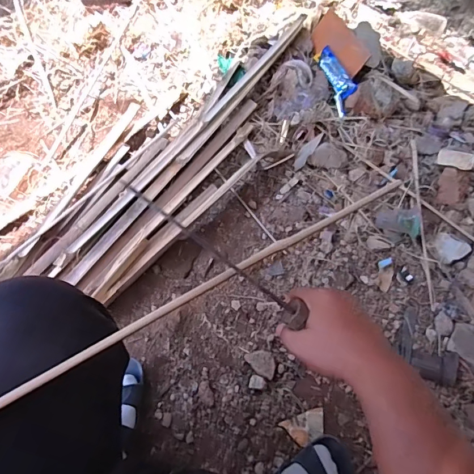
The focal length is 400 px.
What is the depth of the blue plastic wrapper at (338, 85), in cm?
102.0
